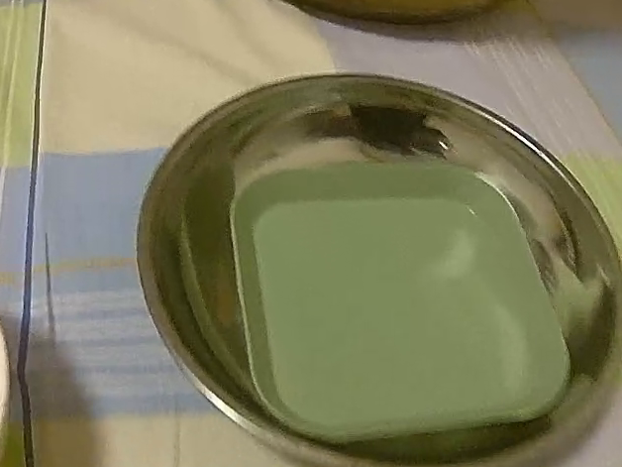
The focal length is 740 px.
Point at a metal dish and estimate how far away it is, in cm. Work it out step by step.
Location: (315, 118)
Endpoints: (159, 167), (606, 391)
Apparent size = √((606 - 159)² + (391 - 167)²) = 500 px
Real size ≈ 21.4 cm
Distance = focal length × real size / apparent size = 740 × 21.4 / 500 = 31.7 cm
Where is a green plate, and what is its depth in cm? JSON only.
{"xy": [397, 306], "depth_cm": 34.0}
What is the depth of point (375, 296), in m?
0.34
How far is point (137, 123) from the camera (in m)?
0.37
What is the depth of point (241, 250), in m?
0.32
